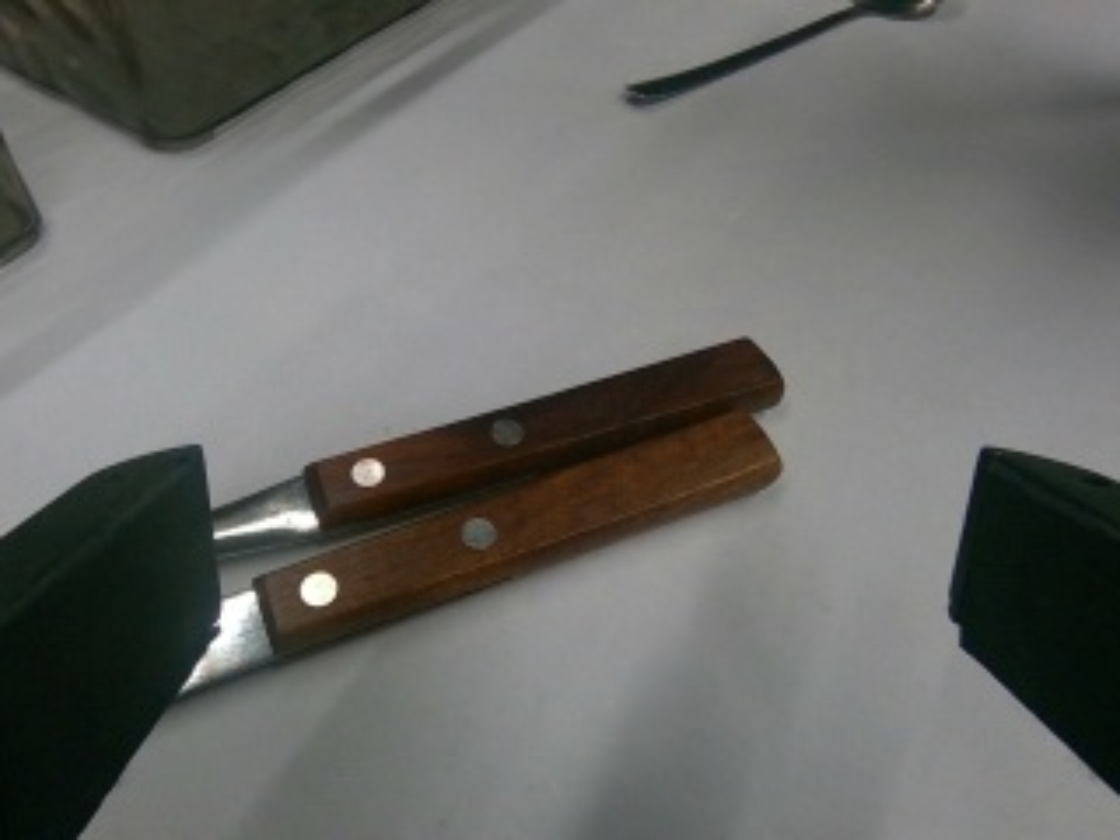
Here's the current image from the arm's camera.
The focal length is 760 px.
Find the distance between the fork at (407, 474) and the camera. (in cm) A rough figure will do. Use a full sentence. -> The depth of the fork at (407, 474) is 14 cm.
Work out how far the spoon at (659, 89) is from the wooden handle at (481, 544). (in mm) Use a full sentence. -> The actual distance between the spoon at (659, 89) and the wooden handle at (481, 544) is close to 175 mm.
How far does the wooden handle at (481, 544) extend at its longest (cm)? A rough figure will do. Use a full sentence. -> Along its longest axis, the wooden handle at (481, 544) measures 10 cm.
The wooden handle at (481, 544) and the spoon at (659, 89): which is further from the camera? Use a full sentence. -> Comparing how far the wooden handle at (481, 544) and the spoon at (659, 89) are from the camera, the farther is the spoon.
